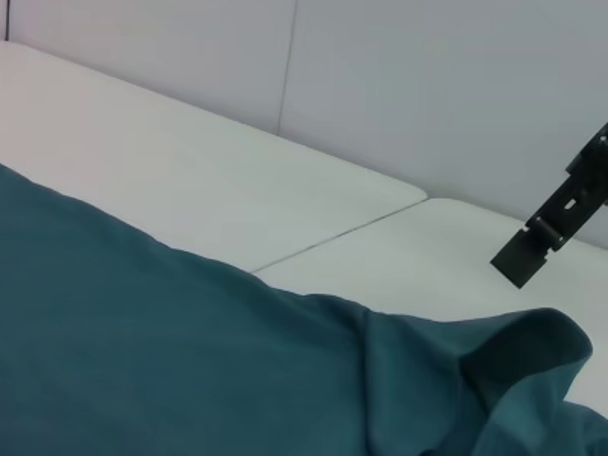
Q: How far is the point at column 475, row 264 from the point at column 399, row 182, in metres?
A: about 0.190 m
Q: please estimate depth for the point at column 492, row 5
(Unit: metres)
A: about 0.810 m
Q: From this vantage point, how far off is the point at column 473, row 87, in metres?
A: about 0.836 m
